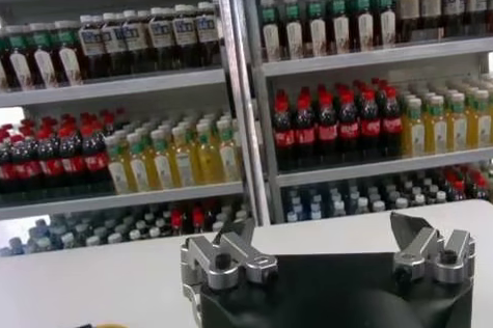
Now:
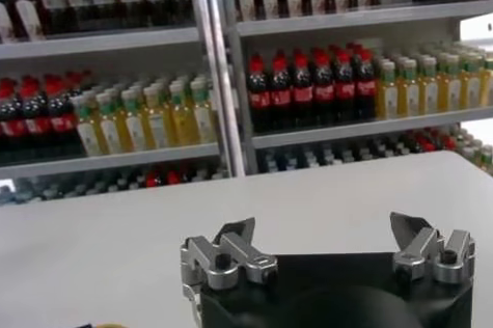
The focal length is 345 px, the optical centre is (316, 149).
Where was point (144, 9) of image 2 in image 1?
[174, 53]
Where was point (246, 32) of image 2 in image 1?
[271, 72]
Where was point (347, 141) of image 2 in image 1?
[373, 178]
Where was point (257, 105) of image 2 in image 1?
[282, 143]
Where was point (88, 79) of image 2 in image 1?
[121, 118]
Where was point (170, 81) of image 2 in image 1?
[198, 120]
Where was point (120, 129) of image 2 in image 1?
[149, 167]
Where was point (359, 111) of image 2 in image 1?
[385, 148]
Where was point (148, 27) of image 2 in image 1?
[178, 70]
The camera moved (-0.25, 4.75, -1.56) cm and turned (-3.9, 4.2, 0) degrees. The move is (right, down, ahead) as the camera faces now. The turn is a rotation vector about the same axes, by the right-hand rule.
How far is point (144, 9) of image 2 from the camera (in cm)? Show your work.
Same point in image 1: (174, 53)
Lens distortion: small
With the camera's turn undone = (174, 53) rotated by (3.9, -4.2, 0) degrees = (140, 23)
Parallax in y = 23 - 9 = 14 px
Pixels from centre = 23 - 149 = -126 px
Depth = (focal length · move down - pixels from centre · move ahead) / parallax = (345 · 4.75 - (-126) · (-1.56)) / 14 = (1638.75 - 196.56) / 14 = 1442.19 / 14 = 103.0 cm
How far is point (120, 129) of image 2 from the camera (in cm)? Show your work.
Same point in image 1: (149, 167)
Lens distortion: small
With the camera's turn undone = (149, 167) rotated by (3.9, -4.2, 0) degrees = (117, 144)
Parallax in y = 144 - 129 = 15 px
Pixels from centre = 144 - 149 = -5 px
Depth = (focal length · move down - pixels from centre · move ahead) / parallax = (345 · 4.75 - (-5) · (-1.56)) / 15 = (1638.75 - 7.8) / 15 = 1630.95 / 15 = 108.7 cm
